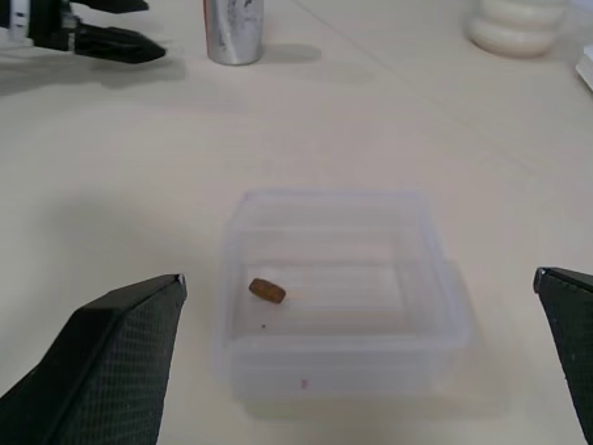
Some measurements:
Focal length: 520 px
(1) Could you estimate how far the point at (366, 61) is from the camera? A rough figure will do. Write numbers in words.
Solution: Fifty-one centimetres
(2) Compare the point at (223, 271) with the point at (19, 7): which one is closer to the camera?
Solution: The point at (223, 271)
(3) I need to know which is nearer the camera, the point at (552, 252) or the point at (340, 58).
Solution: The point at (552, 252)
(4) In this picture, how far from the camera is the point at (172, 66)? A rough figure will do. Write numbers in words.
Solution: Forty-seven centimetres
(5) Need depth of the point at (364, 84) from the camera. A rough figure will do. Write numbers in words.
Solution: Forty-six centimetres
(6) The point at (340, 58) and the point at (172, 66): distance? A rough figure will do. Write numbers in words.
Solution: Sixteen centimetres
